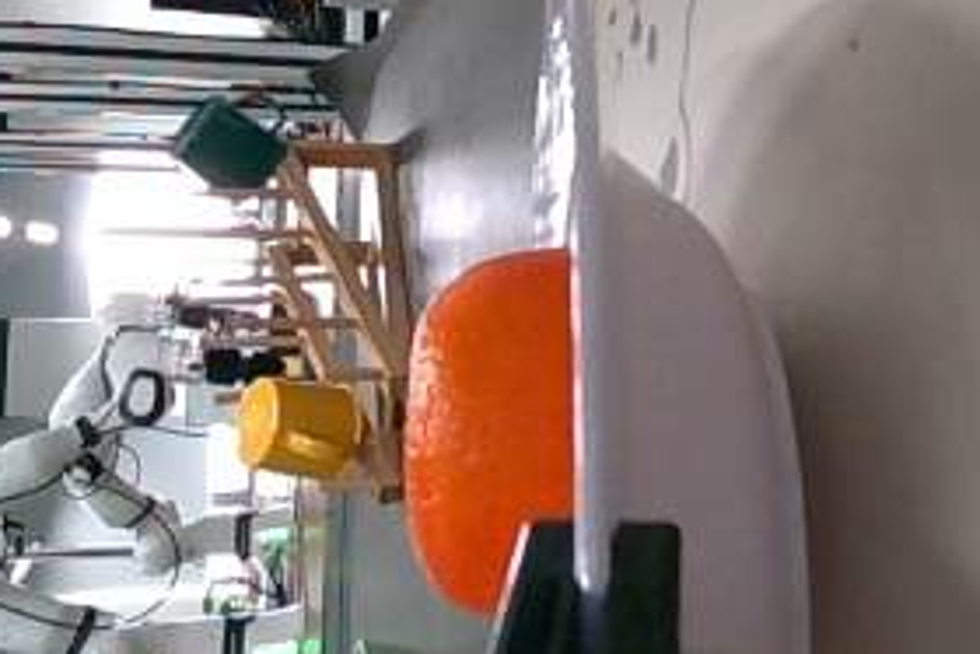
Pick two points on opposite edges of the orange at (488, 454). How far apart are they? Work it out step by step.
Real span ≈ 6.0 cm
Edges: (488, 260), (488, 610)
Span in the image = 610 - 260 = 350 px
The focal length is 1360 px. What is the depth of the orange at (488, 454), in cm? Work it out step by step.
Distance from the camera = focal length × real span / span in the image = 1360 × 6.0 / 350 = 23.3 cm
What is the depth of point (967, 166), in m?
0.189
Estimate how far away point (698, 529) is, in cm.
17.2
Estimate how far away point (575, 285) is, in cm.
18.4
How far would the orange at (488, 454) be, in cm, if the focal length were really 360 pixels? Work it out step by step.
Distance from the camera = focal length × real span / span in the image = 360 × 6.0 / 350 = 6.2 cm
